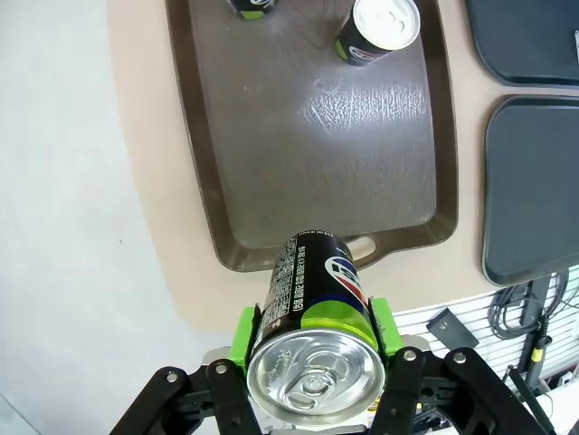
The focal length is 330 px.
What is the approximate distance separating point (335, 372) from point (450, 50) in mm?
362

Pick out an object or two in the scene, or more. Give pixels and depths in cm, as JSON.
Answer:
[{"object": "glossy brown handled tray", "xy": [299, 164], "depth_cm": 36.1}, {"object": "small black silver-topped Pepsi can", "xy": [317, 300], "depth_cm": 13.1}]

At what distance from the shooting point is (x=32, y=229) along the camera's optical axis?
42.5cm

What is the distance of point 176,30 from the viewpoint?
0.29 meters

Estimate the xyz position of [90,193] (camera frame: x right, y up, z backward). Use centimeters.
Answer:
(-26.7, 3.8, -38.3)

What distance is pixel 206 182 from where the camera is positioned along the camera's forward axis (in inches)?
14.00

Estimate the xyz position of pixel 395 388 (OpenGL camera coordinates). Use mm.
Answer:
(34, -54, -93)

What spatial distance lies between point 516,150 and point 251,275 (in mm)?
384

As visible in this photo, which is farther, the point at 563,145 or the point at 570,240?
the point at 570,240

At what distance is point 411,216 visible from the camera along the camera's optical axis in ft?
1.25

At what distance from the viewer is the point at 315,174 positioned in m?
0.36

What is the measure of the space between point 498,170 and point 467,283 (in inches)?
6.49

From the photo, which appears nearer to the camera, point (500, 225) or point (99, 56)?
point (99, 56)

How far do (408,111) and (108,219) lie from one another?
0.40m

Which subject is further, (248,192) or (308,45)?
(248,192)

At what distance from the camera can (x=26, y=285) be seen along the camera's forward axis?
526 millimetres

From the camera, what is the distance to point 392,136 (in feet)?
1.14

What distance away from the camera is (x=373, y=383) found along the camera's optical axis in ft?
0.39
